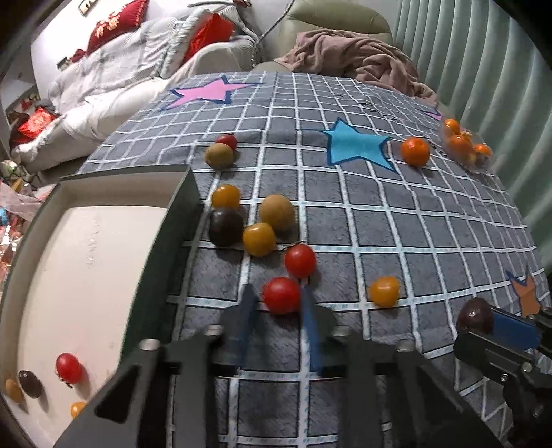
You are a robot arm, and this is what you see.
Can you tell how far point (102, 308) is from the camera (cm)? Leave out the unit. 10.8
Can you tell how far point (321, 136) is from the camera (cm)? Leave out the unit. 22.2
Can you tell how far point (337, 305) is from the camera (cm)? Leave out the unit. 12.5
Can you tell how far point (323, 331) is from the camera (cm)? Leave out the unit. 8.0
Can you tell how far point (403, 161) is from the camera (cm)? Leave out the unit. 22.3
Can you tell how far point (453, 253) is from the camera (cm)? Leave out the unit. 14.8
